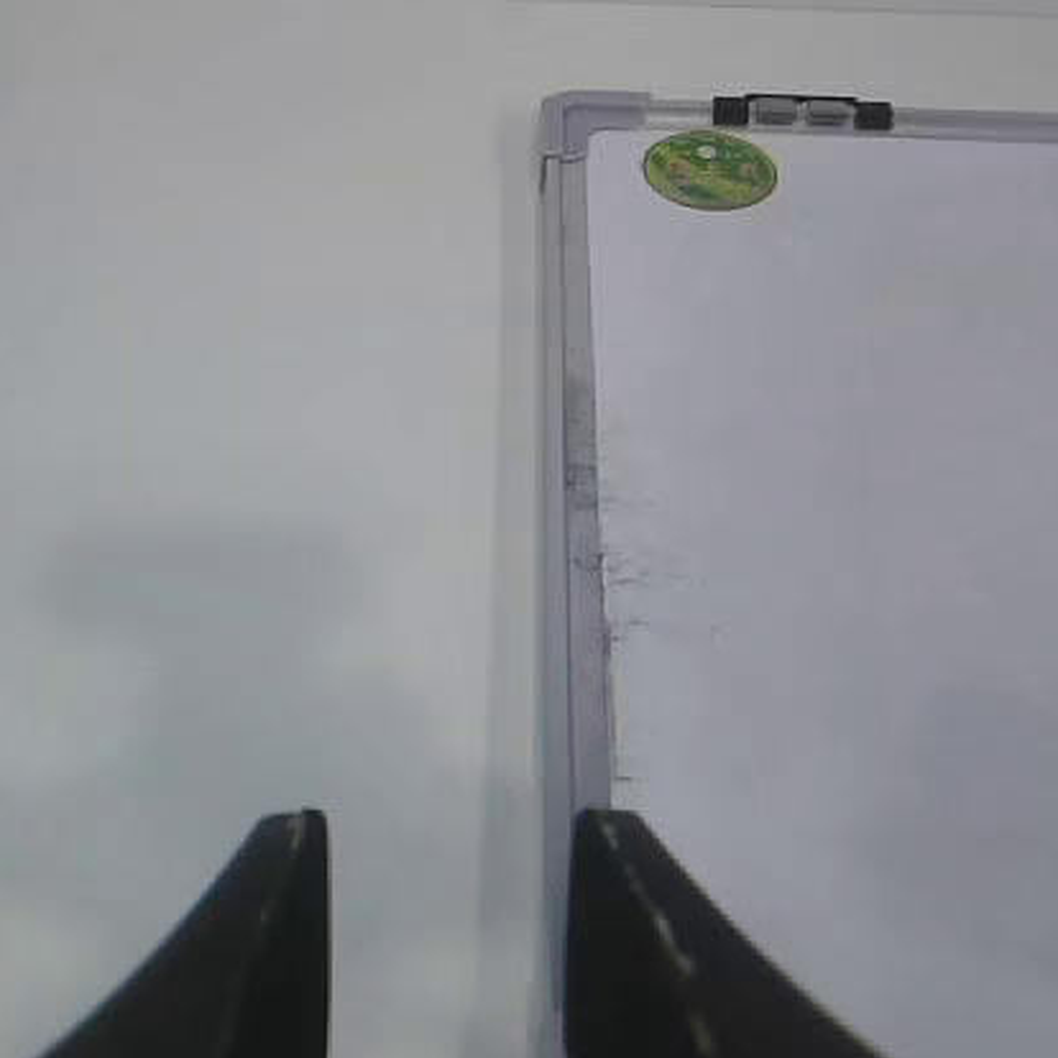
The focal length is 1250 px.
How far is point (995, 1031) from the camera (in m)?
0.287
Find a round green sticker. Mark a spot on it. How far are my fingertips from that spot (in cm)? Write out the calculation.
Where the fingertips would meet: pixel (453, 942), depth ≈ 12.0 cm
Round green sticker: pixel (716, 172), depth ≈ 48.3 cm
Ahead = object depth - fingertip depth = 48.3 - 12.0 = 36.3 cm
Right of the fingertips ≈ 10.9 cm
Down from the fingertips ≈ -18.8 cm
Distance = √(ahead² + right² + down²) = √(36.3² + 10.9² + (-18.8)²) = 42.3 cm
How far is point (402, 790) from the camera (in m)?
0.325
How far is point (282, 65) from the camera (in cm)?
52.3
